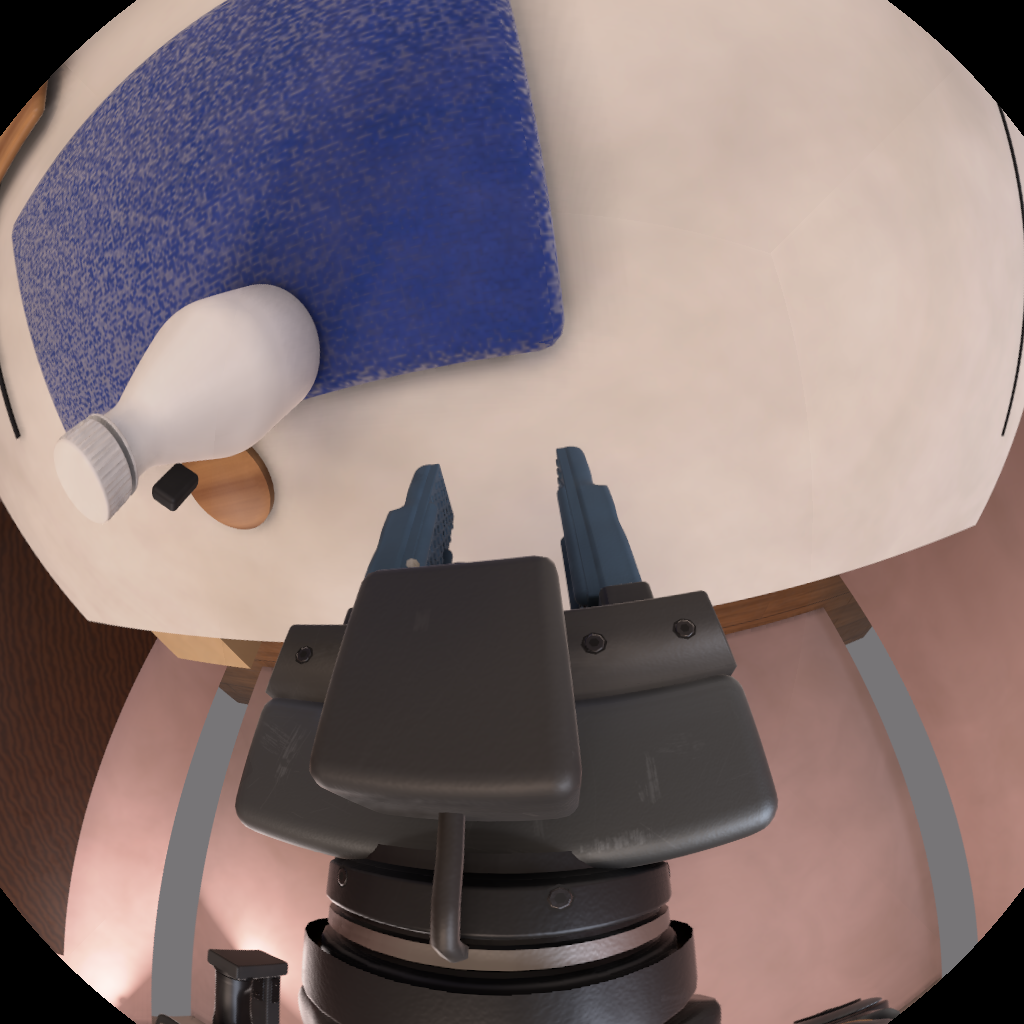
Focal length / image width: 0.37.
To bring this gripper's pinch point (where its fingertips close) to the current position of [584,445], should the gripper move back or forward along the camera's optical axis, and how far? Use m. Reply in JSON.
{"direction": "forward", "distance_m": 0.101}

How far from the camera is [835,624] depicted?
1799mm

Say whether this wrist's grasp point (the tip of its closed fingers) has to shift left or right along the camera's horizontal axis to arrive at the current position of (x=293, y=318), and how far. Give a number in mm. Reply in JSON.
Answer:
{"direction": "left", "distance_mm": 103}

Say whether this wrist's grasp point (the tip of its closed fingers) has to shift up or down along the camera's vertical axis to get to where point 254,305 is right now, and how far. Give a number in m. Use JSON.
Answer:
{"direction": "up", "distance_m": 0.081}

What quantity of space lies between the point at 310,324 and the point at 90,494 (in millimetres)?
136

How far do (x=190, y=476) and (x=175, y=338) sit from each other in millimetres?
83

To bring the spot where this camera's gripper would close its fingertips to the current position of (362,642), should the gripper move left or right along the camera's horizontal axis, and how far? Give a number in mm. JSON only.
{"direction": "left", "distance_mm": 16}

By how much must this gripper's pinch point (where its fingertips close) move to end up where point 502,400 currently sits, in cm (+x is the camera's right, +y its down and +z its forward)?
(-0.2, -6.0, 8.1)

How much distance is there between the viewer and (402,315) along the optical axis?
0.172 metres

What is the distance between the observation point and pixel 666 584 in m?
0.350

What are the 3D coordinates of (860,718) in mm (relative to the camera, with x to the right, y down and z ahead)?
(1678, 994, 1097)

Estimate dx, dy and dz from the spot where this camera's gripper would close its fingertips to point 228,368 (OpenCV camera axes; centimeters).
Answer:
(-10.7, -4.5, -4.4)

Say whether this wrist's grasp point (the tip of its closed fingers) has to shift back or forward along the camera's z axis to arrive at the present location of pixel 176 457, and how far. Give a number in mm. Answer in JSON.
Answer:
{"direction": "back", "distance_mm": 49}

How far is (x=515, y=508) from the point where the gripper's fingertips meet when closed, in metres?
0.134

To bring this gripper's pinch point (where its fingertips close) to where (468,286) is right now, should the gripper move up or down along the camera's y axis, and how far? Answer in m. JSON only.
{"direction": "up", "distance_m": 0.099}

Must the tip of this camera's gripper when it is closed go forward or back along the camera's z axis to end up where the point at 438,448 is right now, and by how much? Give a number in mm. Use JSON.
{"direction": "forward", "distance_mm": 101}

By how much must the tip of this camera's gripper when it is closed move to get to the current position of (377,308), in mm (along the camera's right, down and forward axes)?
(-65, -93, 11)

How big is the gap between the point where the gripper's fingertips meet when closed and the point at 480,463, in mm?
113

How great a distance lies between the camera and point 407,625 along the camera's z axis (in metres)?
0.049

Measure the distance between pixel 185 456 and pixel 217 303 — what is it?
66mm
